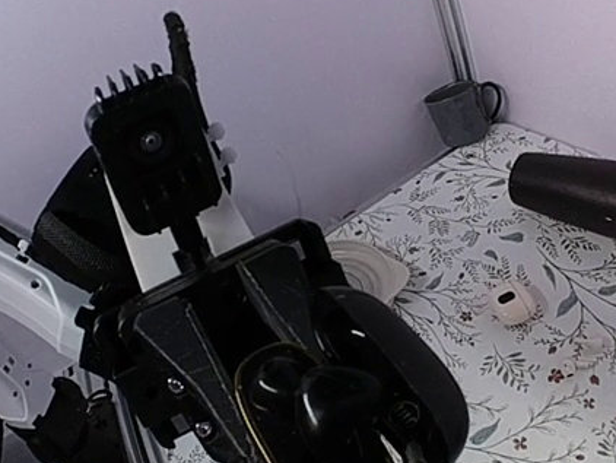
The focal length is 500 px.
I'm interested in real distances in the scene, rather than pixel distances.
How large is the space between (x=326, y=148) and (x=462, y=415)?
27.18 inches

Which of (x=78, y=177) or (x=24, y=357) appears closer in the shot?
(x=78, y=177)

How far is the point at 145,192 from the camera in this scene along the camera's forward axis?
0.158 meters

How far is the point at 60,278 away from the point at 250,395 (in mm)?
219

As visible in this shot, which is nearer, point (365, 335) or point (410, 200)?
point (365, 335)

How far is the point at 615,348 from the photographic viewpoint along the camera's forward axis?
1.382ft

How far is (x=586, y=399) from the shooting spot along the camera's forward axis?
397mm

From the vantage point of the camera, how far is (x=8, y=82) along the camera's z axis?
51.6 cm

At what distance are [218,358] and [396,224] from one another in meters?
0.575

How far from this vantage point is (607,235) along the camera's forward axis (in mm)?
500

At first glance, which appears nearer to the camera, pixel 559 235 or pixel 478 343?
pixel 478 343

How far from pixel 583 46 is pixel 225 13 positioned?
0.476 meters

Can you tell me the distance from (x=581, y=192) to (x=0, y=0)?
28.25 inches

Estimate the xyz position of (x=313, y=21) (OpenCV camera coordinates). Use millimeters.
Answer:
(6, -297, 663)

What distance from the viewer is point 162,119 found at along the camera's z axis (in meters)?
0.149

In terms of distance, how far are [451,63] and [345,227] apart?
0.346 metres

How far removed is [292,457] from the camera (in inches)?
3.82

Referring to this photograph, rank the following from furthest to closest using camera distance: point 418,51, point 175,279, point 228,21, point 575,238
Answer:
1. point 418,51
2. point 228,21
3. point 575,238
4. point 175,279

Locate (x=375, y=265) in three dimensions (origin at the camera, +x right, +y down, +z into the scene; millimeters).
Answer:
(86, 42, 624)

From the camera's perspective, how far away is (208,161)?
16.3 cm

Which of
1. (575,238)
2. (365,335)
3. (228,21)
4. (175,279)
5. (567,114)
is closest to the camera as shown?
(365,335)

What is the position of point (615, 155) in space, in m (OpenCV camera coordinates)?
(0.434, -0.106, 0.605)

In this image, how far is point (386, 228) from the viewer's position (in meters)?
0.697
